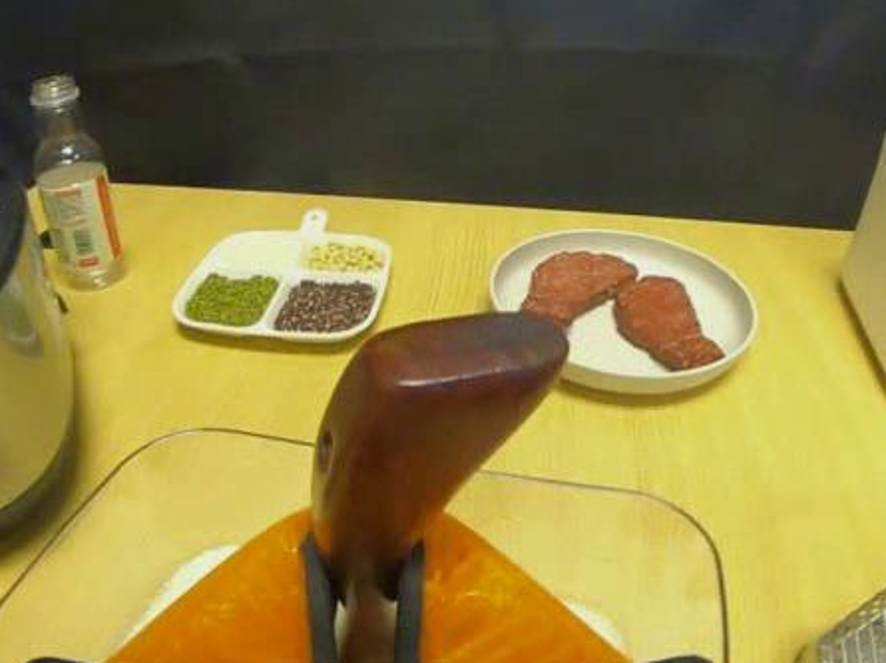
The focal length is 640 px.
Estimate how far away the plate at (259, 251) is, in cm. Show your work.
True size ≈ 16.2 cm
Opposite edges: (197, 267), (387, 282)
Size in pixels = sqrt((387 - 197)^2 + (282 - 267)^2) = 191 px
Distance from the camera = focal length * true size / size in pixels = 640 * 16.2 / 191 = 54.3 cm
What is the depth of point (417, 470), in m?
0.088
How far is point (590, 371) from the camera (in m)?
0.366
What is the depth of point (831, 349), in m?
0.385
